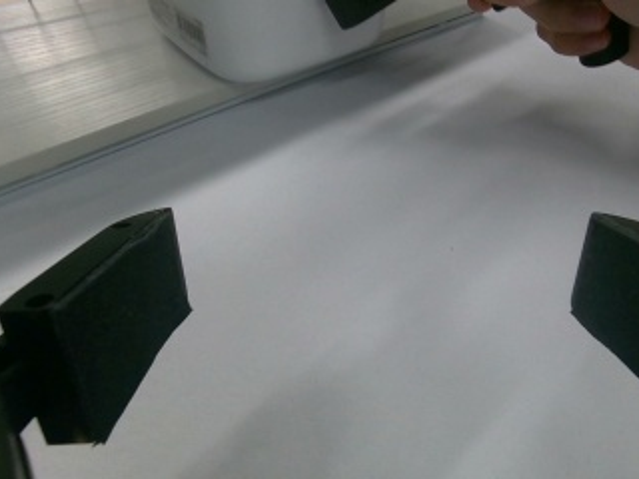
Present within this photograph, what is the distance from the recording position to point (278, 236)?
0.188 metres

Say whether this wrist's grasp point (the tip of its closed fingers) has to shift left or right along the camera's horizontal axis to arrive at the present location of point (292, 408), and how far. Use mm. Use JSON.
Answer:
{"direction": "left", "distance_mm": 26}

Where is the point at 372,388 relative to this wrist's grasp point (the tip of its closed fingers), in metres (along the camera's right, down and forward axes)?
(0.000, 0.048, 0.034)

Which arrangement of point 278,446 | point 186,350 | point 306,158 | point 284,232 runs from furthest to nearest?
1. point 306,158
2. point 284,232
3. point 186,350
4. point 278,446

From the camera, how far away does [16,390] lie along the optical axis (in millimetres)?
62

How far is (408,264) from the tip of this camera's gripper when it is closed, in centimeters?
7.2

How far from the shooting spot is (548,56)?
31.2 centimetres

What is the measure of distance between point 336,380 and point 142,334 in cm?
8.2

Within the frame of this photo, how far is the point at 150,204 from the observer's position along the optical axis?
19.7cm

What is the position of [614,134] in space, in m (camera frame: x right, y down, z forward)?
(0.179, -0.064, 0.249)

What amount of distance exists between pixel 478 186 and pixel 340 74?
0.121 meters

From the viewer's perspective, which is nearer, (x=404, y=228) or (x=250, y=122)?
(x=404, y=228)

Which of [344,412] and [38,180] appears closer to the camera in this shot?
[344,412]

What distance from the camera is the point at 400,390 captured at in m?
0.144

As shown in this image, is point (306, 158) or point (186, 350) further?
point (306, 158)

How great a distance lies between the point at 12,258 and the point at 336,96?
0.181 meters

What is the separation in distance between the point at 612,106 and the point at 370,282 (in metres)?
0.223

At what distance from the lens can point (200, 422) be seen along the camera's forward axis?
0.448 ft

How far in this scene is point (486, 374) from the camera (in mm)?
148

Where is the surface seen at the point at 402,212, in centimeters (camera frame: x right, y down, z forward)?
(3.9, -1.2, 20.0)

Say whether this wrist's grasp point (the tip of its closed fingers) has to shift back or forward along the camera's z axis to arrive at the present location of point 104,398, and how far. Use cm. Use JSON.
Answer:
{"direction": "back", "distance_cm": 4.0}

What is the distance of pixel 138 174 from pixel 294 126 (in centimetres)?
8.4

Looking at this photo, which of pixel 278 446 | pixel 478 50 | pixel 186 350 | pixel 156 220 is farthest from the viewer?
pixel 478 50

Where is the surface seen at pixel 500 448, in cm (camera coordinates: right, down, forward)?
(5.7, 6.6, 13.2)

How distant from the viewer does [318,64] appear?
268 millimetres

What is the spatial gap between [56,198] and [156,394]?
0.107 meters

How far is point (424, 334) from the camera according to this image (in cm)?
15.8
